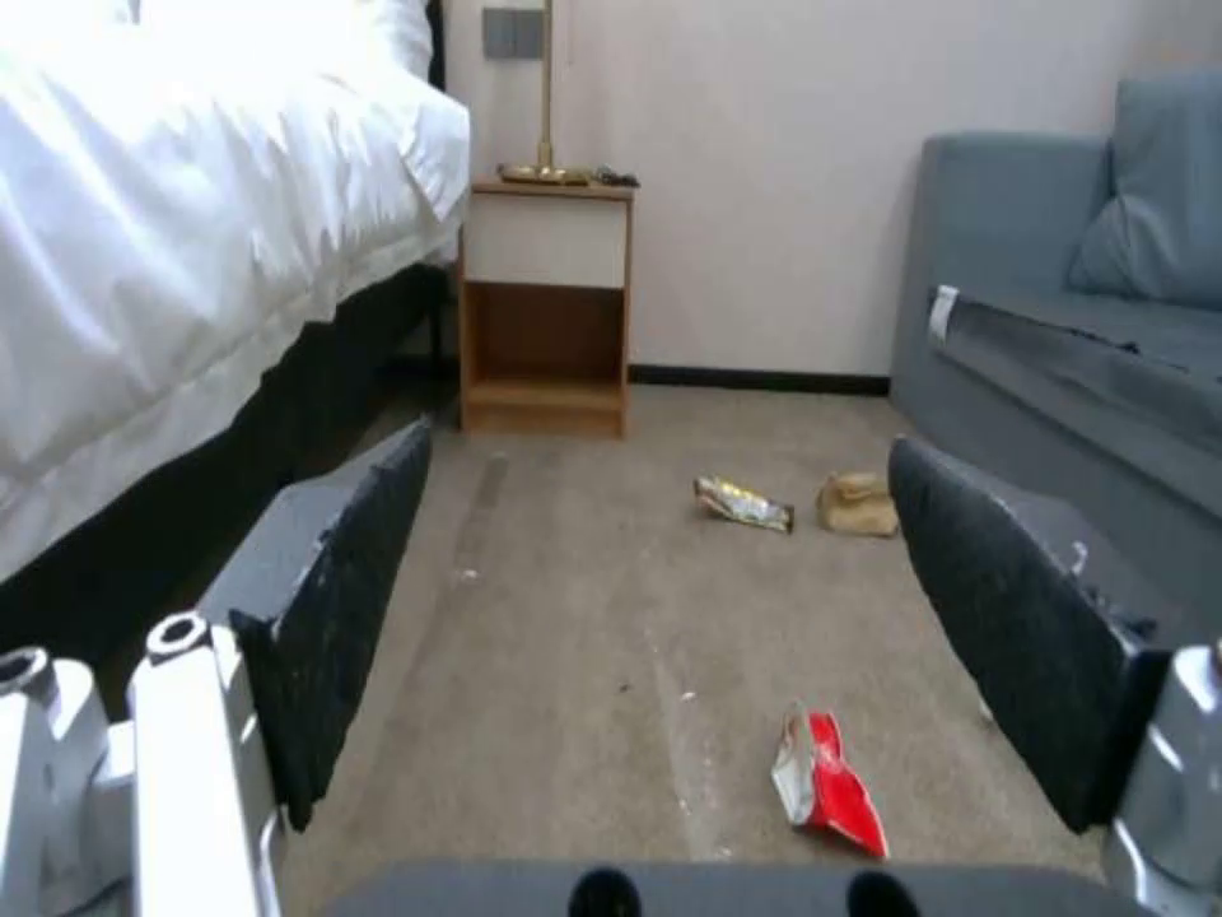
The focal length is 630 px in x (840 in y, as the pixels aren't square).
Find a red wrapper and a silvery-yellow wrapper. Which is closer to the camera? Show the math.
Red wrapper: at (828, 785), depth ≈ 65.9 cm
Silvery-yellow wrapper: at (742, 504), depth ≈ 121.4 cm
Compare the depths: 65.9 < 121.4
Closer: red wrapper
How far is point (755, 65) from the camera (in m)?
1.688
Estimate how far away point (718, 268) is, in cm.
180.8
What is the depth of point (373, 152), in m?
0.973
